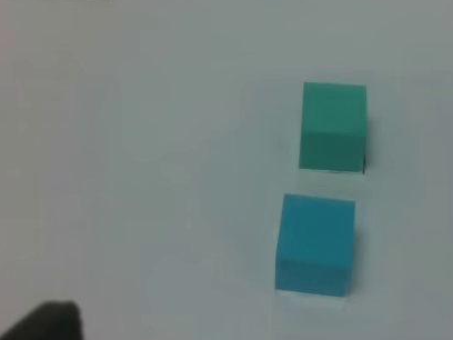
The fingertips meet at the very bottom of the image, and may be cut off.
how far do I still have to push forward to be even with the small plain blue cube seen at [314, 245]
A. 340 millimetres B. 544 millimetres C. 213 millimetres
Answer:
C.
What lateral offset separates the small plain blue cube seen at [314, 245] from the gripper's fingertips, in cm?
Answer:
2.0 centimetres right
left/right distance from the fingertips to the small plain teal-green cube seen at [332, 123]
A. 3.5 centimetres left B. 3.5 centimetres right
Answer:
B.
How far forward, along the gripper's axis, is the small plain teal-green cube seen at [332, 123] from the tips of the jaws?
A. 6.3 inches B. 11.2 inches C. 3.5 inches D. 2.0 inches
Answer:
B.
